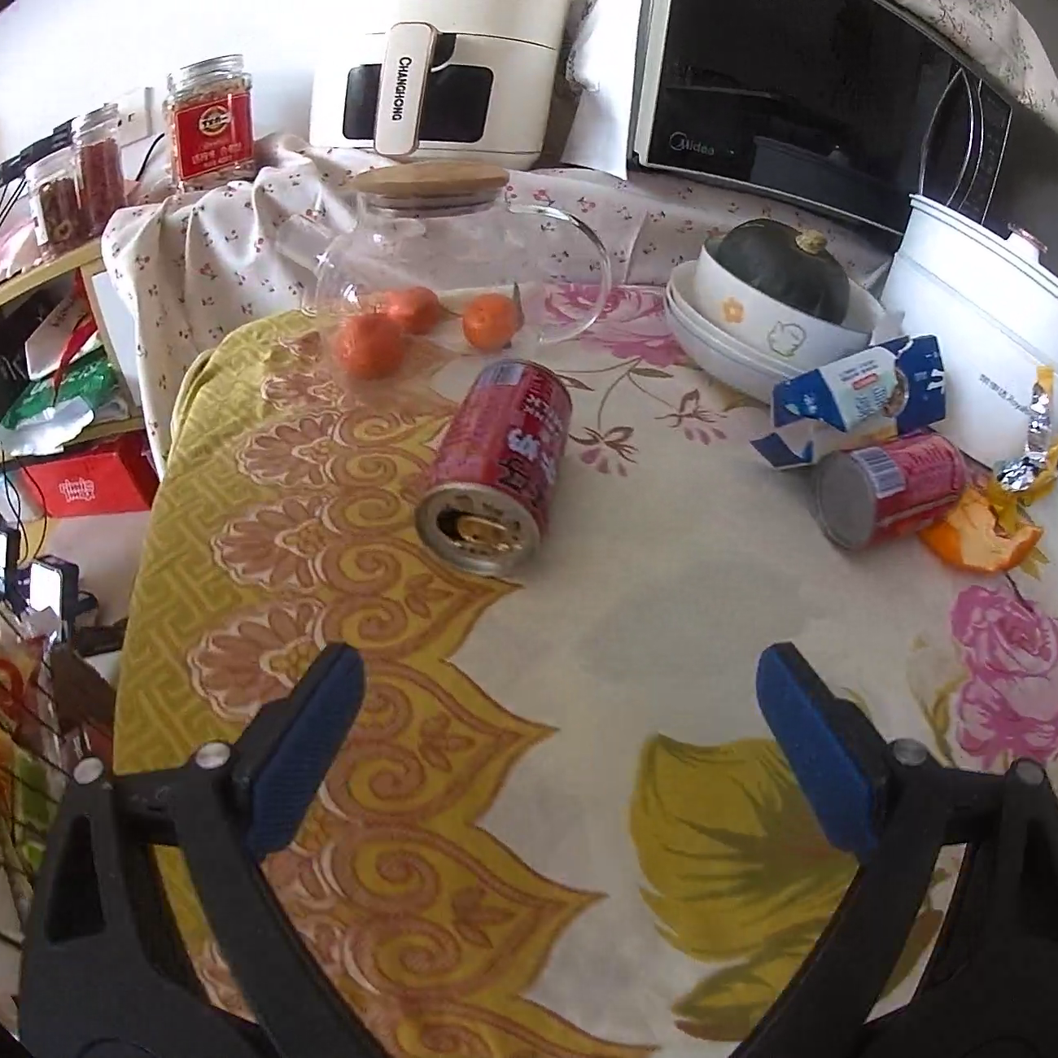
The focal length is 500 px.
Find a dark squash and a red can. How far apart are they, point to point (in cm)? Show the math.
Dark squash: pixel (784, 272), depth ≈ 25.9 cm
Red can: pixel (494, 468), depth ≈ 17.0 cm
Offset across the image ≈ 20.8 cm
Depth offset = 25.9 − 17.0 = 8.9 cm
Distance = √(offset across the image² + depth offset²) = √(20.8² + 8.9²) = 22.6 cm
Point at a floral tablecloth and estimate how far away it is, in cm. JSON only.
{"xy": [662, 618], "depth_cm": 19.3}
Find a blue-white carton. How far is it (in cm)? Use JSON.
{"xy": [862, 395], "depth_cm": 21.3}
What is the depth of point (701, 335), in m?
0.292
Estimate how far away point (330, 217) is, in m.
0.321
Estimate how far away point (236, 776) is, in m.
0.061
